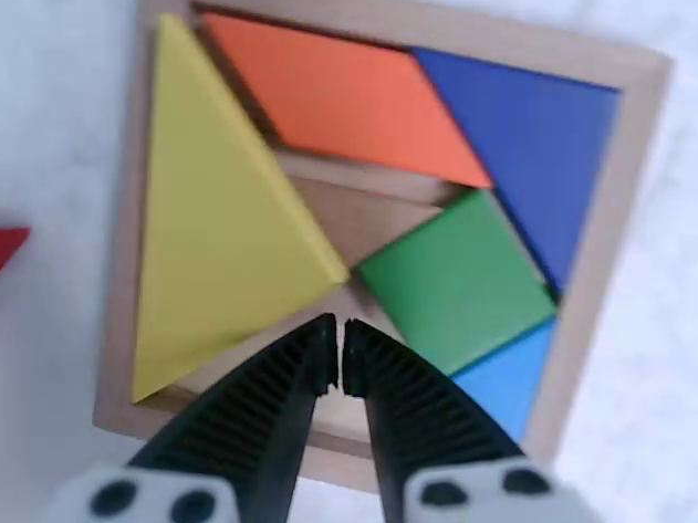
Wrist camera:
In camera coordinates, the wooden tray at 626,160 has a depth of 11.8 cm.
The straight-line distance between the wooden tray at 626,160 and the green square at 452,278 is 4.8 cm.
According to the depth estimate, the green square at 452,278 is 12.9 cm from the camera.
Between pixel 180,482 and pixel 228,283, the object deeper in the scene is pixel 228,283.
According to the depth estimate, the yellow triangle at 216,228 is 12.0 cm from the camera.
